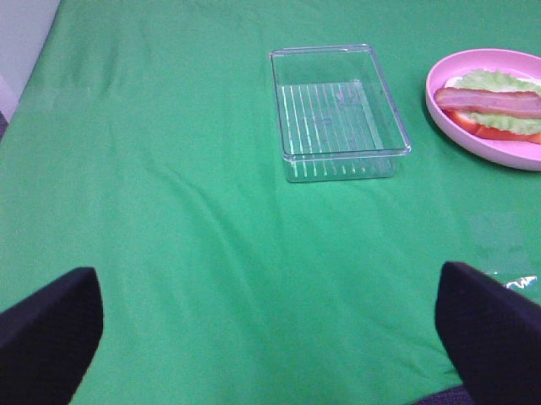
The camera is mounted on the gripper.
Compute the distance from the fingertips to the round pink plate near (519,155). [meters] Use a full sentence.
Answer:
The round pink plate is located 0.423 meters from the end effector's fingertips.
